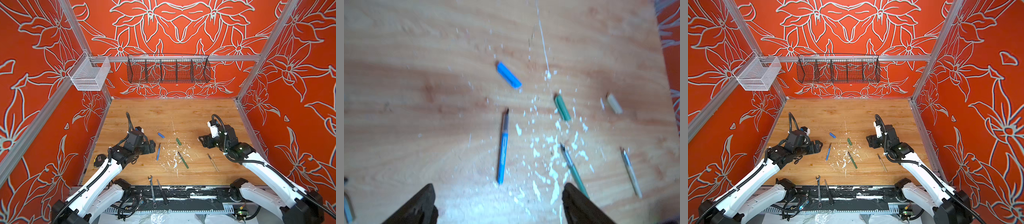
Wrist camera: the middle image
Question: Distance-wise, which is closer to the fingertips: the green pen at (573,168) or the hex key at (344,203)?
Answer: The hex key

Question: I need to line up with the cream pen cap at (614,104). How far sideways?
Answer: Right: 311 millimetres

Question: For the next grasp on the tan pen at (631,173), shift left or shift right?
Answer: Right

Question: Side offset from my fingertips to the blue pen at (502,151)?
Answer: Right: 10 millimetres

